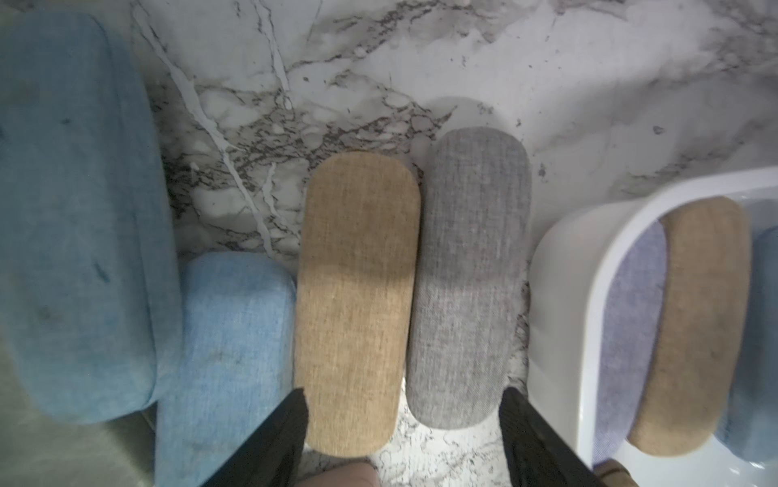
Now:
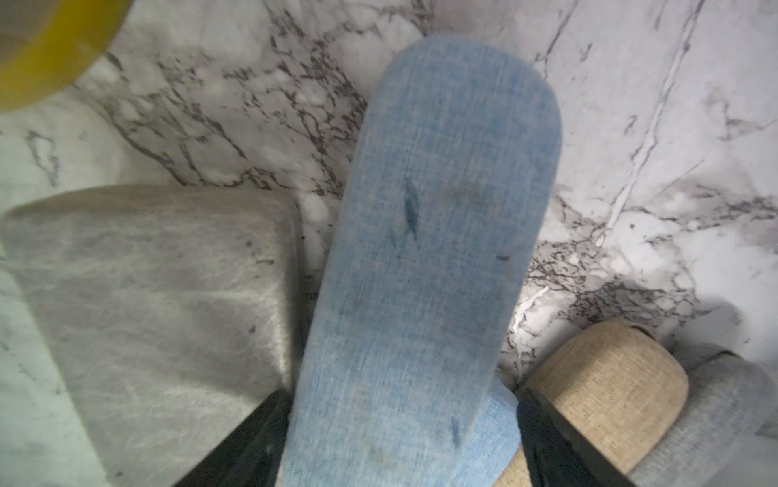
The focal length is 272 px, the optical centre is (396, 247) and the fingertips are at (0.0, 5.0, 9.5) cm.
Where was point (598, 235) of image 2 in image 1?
[282, 100]
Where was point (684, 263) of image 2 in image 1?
[382, 85]
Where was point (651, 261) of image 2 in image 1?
[349, 98]
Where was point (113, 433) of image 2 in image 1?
out of view
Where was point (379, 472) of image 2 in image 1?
[52, 327]
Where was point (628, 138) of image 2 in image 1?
[244, 19]
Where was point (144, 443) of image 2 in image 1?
out of view
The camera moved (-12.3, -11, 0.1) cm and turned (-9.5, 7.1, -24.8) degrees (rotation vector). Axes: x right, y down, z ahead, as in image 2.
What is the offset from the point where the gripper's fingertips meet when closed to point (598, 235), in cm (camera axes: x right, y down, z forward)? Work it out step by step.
In image 1: (282, 100)
Lens distortion: small
With the camera's turn undone = (282, 100) rotated by (9.5, -7.1, 24.8) degrees = (321, -24)
Shift in x = 321 - 598 = -277 px
Pixels from centre = 321 - 396 = -75 px
Depth = (focal length * move right - pixels from centre * move ahead) / shift = (272 * (-12.3) - (-75) * 0.1) / (-277) = (-3345.6 - (-7.5)) / (-277) = -3338.1 / (-277) = 12.1 cm
Right of the camera = (x - centre x) * depth / focal length = (598 - 396) * 12.1 / 272 = 9.0 cm
Down from the camera = (y - centre y) * depth / focal length = (235 - 247) * 12.1 / 272 = -0.5 cm
From the fingertips = (right, down, depth) - fingertips = (9.0, -0.5, 12.1) - (0.0, 5.0, 9.5) = (9.0, -5.5, 2.6) cm
Would closing now pinch that exact spot? no
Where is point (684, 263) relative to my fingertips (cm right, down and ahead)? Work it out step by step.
In image 1: (382, 85)
Lens distortion: small
With the camera's turn undone = (382, 85) rotated by (9.5, -7.1, 24.8) degrees = (434, 21)
Shift in x = 434 - 684 = -250 px
Pixels from centre = 434 - 396 = 38 px
Depth = (focal length * move right - pixels from centre * move ahead) / shift = (272 * (-12.3) - 38 * 0.1) / (-250) = (-3345.6 - 3.8) / (-250) = -3349.4 / (-250) = 13.4 cm
Right of the camera = (x - centre x) * depth / focal length = (684 - 396) * 13.4 / 272 = 14.2 cm
Down from the camera = (y - centre y) * depth / focal length = (263 - 247) * 13.4 / 272 = 0.8 cm
From the fingertips = (right, down, depth) - fingertips = (14.2, 0.8, 13.4) - (0.0, 5.0, 9.5) = (14.2, -4.2, 3.9) cm
Would closing now pinch that exact spot? no
